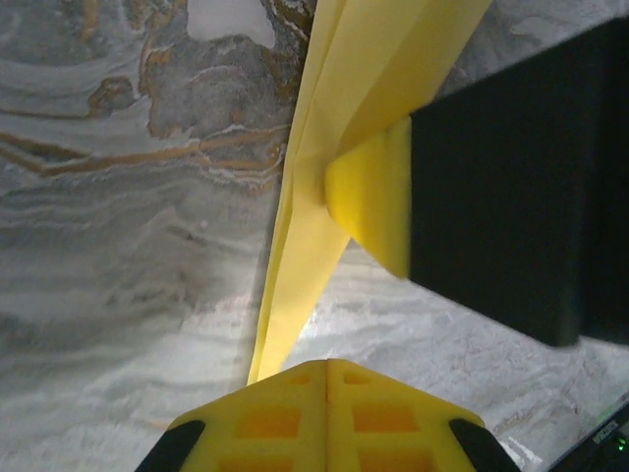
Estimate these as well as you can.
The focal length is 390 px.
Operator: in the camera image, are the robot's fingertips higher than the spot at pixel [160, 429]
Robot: yes
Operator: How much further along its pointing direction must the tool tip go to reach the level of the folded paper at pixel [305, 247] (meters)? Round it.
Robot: 0.03
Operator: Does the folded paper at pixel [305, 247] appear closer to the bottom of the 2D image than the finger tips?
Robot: no
